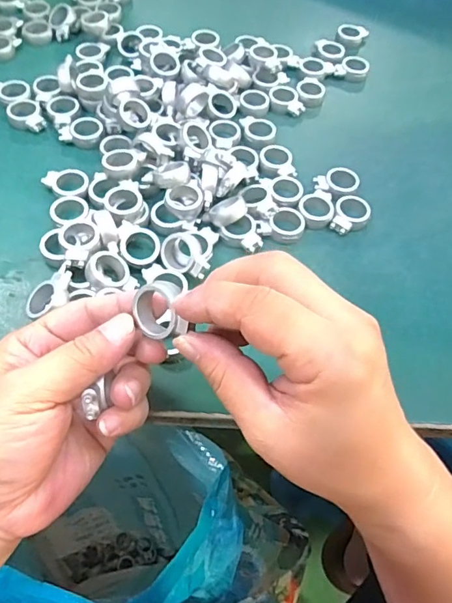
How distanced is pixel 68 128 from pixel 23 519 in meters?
0.29

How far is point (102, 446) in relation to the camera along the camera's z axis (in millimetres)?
235

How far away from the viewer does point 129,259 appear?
0.30 m

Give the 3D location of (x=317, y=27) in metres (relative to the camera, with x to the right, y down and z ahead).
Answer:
(0.096, -0.287, 0.502)

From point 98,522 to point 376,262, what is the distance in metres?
0.60

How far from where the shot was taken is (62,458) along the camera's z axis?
0.22 m

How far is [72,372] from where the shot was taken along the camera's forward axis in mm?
201

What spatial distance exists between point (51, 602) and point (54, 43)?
462 mm

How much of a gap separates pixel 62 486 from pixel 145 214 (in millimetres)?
184

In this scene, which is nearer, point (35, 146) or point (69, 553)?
point (35, 146)

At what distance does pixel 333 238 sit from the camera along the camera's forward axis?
341 mm

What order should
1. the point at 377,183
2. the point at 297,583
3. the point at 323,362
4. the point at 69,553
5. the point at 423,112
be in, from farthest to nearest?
1. the point at 297,583
2. the point at 69,553
3. the point at 423,112
4. the point at 377,183
5. the point at 323,362

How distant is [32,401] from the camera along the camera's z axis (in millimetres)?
190

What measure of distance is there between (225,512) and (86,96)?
0.35 m

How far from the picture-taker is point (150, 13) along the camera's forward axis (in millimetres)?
496

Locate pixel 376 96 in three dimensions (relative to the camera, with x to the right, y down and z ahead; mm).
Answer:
(136, -187, 436)

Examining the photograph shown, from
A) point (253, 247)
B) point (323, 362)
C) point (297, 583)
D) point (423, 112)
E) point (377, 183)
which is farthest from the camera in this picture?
point (297, 583)

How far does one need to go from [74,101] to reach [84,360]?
271 mm

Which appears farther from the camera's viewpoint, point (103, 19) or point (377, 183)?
point (103, 19)

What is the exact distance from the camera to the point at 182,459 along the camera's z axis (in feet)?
1.28

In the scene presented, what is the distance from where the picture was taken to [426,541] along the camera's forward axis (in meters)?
0.20

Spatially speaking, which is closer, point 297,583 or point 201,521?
point 201,521

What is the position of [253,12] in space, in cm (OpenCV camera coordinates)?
(2.9, -31.0, 51.5)
